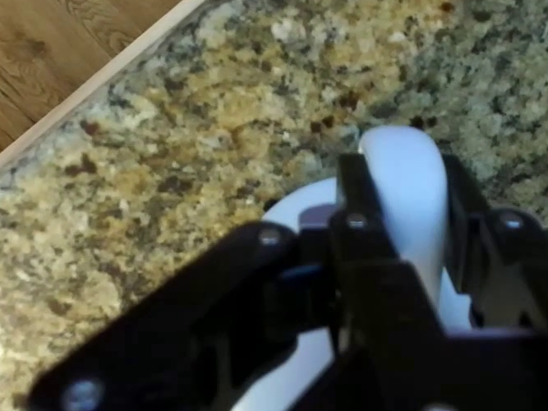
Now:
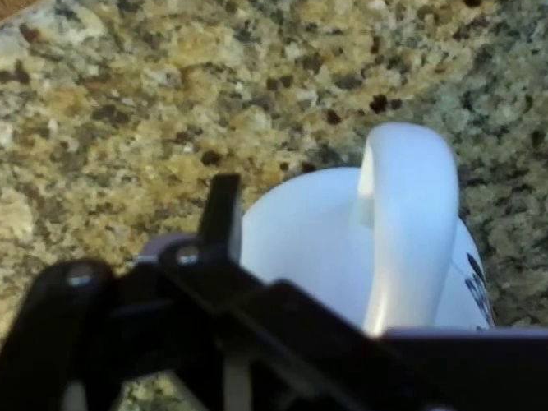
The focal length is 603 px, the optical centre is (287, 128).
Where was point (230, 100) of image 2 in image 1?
[280, 149]
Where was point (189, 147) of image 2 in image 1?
[250, 199]
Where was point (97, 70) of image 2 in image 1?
[156, 147]
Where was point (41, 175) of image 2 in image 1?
[120, 253]
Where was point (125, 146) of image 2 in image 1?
[192, 211]
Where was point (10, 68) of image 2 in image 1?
[77, 162]
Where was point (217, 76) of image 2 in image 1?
[264, 130]
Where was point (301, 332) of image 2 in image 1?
on the gripper
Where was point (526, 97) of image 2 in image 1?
out of view
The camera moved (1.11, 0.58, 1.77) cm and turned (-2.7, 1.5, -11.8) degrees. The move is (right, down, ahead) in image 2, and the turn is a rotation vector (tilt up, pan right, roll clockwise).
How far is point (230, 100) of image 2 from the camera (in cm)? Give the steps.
Same point in image 1: (280, 149)
Lens distortion: small
Corrected for the turn = (280, 149) rotated by (2.7, -1.5, 11.8) degrees = (263, 117)
Parallax in x = 263 - 230 = 33 px
Pixels from centre = 263 - 287 = -24 px
Depth = (focal length * move right - pixels from centre * move ahead) / parallax = (603 * 1.11 - (-24) * 1.77) / 33 = (669.33 - (-42.48)) / 33 = 711.81 / 33 = 21.6 cm
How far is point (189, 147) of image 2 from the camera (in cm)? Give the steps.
Same point in image 1: (250, 199)
Lens distortion: small
Corrected for the turn = (250, 199) rotated by (2.7, -1.5, 11.8) degrees = (224, 160)
Parallax in x = 224 - 189 = 35 px
Pixels from centre = 224 - 287 = -63 px
Depth = (focal length * move right - pixels from centre * move ahead) / parallax = (603 * 1.11 - (-63) * 1.77) / 35 = (669.33 - (-111.51)) / 35 = 780.84 / 35 = 22.3 cm
